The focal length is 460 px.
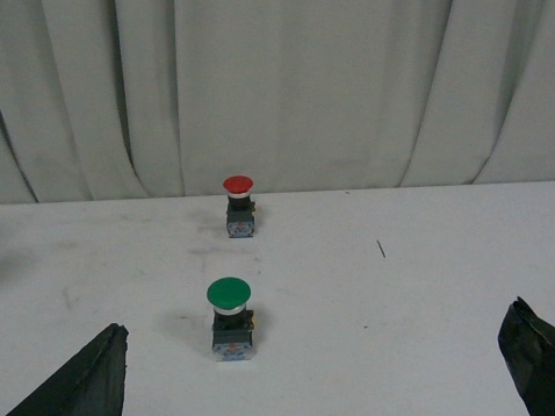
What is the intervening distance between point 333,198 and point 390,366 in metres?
0.320

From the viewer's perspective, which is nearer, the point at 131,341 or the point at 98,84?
the point at 131,341

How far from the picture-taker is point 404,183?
2.359ft

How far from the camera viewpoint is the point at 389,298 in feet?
1.663

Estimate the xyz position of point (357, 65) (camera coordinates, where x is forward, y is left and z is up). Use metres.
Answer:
(0.602, -0.101, 0.182)

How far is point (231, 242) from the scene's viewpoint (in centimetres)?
59.9

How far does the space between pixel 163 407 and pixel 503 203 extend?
550 mm

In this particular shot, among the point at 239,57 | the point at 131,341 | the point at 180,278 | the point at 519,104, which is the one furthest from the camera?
the point at 519,104

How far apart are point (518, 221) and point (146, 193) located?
533 millimetres

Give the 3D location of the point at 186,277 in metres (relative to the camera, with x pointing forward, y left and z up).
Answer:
(0.537, 0.107, -0.081)

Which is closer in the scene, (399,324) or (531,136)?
(399,324)

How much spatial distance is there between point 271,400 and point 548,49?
0.556 m

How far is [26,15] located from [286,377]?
1.670 feet

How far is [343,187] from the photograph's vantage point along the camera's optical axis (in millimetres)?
715

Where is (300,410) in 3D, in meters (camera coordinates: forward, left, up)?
(0.382, -0.019, -0.170)

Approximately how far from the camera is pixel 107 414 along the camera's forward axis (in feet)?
0.283

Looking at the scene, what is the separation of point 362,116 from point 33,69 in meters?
0.434

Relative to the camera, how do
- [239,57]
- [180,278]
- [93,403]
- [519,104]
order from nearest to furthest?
[93,403]
[180,278]
[239,57]
[519,104]

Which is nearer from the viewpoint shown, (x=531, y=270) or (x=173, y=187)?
(x=531, y=270)

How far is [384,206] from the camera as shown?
2.226 ft

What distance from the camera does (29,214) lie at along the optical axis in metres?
0.667

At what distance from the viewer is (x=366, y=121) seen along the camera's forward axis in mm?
647

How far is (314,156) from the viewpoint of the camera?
2.213 ft
